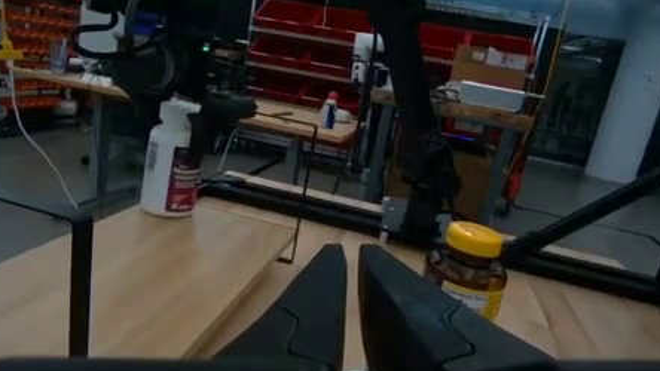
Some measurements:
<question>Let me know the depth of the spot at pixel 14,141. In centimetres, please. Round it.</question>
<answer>Around 380 cm.</answer>
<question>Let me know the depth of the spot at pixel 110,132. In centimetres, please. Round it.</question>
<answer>Around 283 cm.</answer>
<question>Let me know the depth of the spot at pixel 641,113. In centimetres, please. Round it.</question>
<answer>Around 450 cm.</answer>
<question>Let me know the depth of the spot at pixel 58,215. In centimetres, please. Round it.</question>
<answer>Around 19 cm.</answer>
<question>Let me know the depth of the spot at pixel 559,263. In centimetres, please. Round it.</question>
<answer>Around 75 cm.</answer>
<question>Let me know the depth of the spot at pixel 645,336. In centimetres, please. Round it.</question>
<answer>Around 60 cm.</answer>
